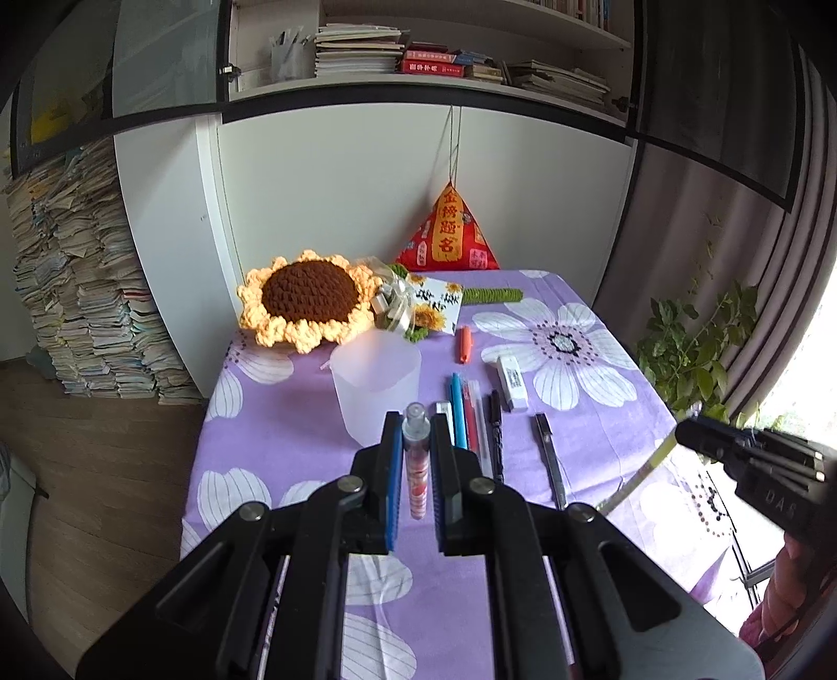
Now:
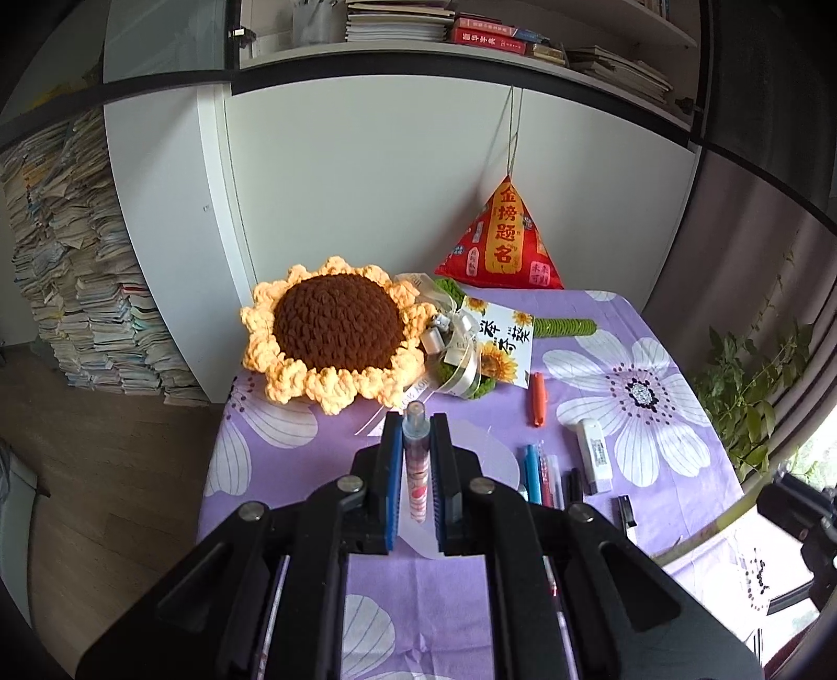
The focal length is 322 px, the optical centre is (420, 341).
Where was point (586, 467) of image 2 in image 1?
[505, 390]
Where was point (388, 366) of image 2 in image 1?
[345, 320]
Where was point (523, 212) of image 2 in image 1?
[463, 209]
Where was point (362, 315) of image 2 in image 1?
[325, 283]
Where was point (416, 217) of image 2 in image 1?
[376, 221]
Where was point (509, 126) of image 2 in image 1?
[450, 140]
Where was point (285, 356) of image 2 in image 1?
[270, 315]
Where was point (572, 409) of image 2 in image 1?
[495, 352]
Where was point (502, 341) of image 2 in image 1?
[435, 303]
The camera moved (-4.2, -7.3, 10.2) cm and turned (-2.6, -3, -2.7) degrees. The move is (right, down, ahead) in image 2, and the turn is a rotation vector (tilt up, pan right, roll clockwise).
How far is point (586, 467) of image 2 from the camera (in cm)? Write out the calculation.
Same point in image 1: (505, 390)
Lens distortion: too large to triangulate
Depth ≈ 25.5 cm
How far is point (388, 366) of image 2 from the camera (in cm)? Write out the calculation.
Same point in image 1: (345, 320)
Lens distortion: small
Corrected for the turn = (345, 320) rotated by (2.6, 3, 2.7) degrees = (364, 302)
Parallax in y = 302 − 366 = -64 px
Pixels from centre = 302 − 341 = -39 px
Depth = (focal length × move down − pixels from centre × move ahead) ÷ parallax = (322 × (-7.3) − (-39) × 10.2) ÷ (-64) = (-2350.6 − (-397.8)) ÷ (-64) = -1952.8 ÷ (-64) = 30.5 cm
